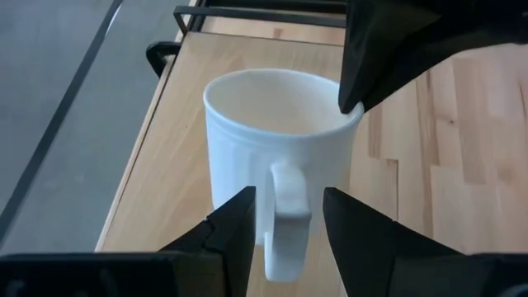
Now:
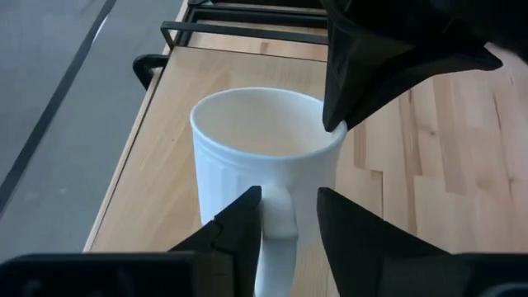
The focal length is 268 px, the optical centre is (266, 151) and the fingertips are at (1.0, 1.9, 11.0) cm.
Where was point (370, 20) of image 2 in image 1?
out of view
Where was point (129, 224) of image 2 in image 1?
[143, 212]
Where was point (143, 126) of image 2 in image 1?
[156, 114]
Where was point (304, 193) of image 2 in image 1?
[317, 175]
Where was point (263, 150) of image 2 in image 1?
[277, 128]
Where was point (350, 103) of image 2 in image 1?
[368, 83]
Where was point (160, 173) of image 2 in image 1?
[174, 160]
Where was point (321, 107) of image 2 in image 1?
[337, 90]
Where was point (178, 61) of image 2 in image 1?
[191, 47]
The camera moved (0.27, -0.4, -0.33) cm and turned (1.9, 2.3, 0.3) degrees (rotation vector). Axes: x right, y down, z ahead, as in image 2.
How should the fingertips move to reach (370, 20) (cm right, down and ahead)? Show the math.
Same point in image 1: out of view, so can't triangulate
Depth ≈ 10.5 cm
Right of the camera = (x - centre x) · depth / focal length = (370 - 266) · 10.5 / 268 = 4.1 cm
Down from the camera = (y - centre y) · depth / focal length = (20 - 151) · 10.5 / 268 = -5.1 cm
From the fingertips = (right, down, depth) - fingertips = (4.1, -5.1, 10.5) - (1.0, 1.9, 11.0) = (3.1, -7.0, -0.5) cm
Between the fingers? no
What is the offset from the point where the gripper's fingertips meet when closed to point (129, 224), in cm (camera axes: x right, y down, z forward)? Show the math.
Same point in image 1: (143, 212)
Lens distortion: small
Without the rotation = (143, 212) rotated by (-1.9, -2.3, -0.3) degrees = (129, 223)
Shift in y = 223 - 224 = -1 px, too small to triangulate
Depth ≈ 23.2 cm
Right of the camera ≈ -12.0 cm
Down from the camera ≈ 6.4 cm
From the fingertips = (right, down, depth) - fingertips = (-12.0, 6.4, 23.2) - (1.0, 1.9, 11.0) = (-13.0, 4.5, 12.2) cm
Between the fingers? no
